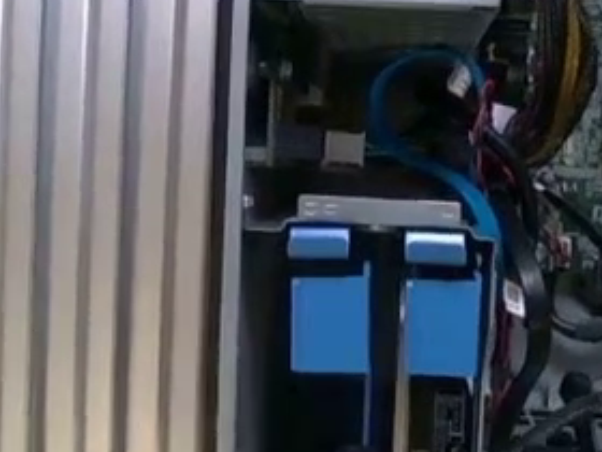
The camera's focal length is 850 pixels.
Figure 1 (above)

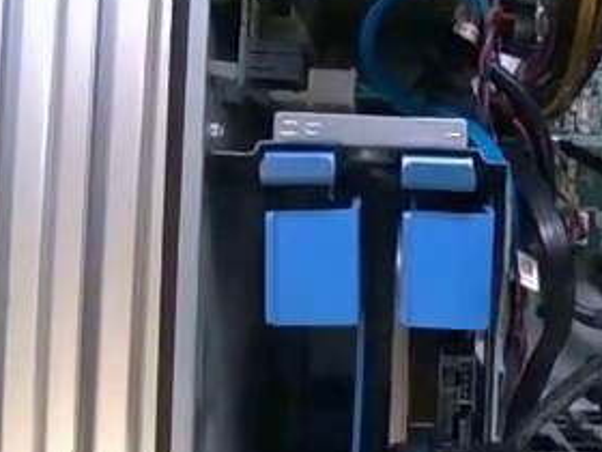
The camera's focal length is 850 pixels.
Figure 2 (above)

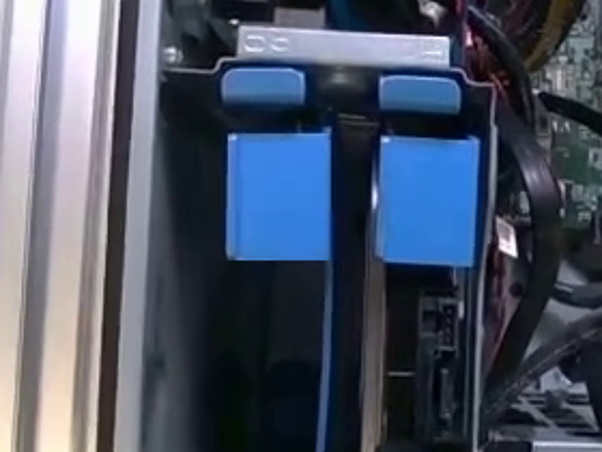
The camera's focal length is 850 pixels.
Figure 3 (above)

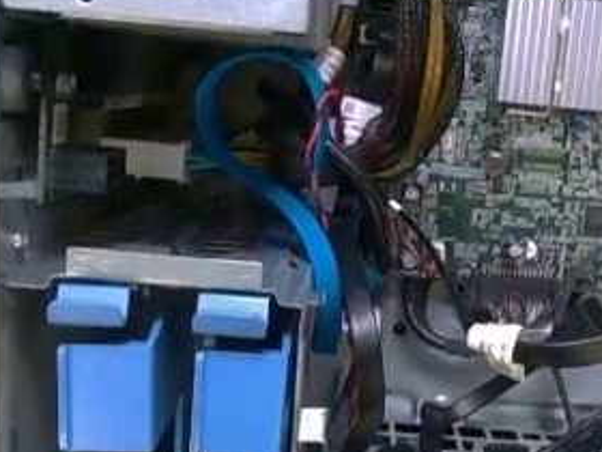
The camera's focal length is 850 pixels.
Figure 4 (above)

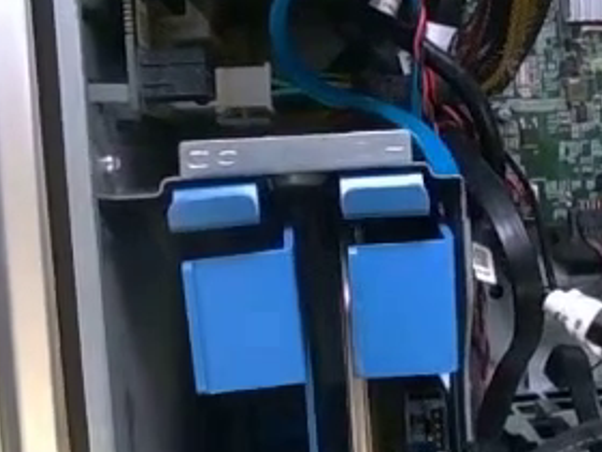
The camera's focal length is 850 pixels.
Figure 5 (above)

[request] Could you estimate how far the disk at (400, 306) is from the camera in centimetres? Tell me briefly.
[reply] The depth is 16.3 cm.
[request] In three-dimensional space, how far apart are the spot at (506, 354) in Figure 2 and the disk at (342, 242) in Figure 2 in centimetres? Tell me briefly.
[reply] roughly 8.0 cm
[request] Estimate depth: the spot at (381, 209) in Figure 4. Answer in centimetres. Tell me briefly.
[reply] The spot at (381, 209) in Figure 4 sits about 25.0 cm away.
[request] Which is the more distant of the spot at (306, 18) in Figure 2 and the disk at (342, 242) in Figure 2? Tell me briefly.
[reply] That's the spot at (306, 18) in Figure 2.
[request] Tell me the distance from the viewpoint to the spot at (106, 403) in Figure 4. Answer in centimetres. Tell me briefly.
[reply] About 20.0 cm from the camera.
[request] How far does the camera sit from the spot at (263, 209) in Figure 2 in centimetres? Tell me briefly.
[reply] It's 20.1 cm away.
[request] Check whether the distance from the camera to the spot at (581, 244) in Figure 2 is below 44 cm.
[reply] Yep.
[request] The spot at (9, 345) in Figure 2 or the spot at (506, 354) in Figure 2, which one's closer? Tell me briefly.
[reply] Looks like the spot at (506, 354) in Figure 2.
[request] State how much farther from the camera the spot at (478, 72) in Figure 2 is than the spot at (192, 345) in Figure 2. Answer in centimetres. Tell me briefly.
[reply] Approximately 6.3 cm.
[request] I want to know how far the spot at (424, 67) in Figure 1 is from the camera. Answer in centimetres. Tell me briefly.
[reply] 28.8 cm.
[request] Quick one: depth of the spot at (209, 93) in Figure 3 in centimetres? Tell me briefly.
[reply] 18.4 cm or so.
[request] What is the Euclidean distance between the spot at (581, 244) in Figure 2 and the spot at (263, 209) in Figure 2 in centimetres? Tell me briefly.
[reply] ~16.1 cm
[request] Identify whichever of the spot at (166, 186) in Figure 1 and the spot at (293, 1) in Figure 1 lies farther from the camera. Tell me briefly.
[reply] The spot at (166, 186) in Figure 1 is further.
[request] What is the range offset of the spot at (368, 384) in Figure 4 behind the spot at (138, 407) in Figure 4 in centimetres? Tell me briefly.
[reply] Depth difference is 3.3 cm.
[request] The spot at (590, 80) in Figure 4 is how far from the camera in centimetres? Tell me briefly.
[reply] Close to 30.4 cm.
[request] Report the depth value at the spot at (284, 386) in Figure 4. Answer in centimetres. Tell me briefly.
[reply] Roughly 20.2 cm.
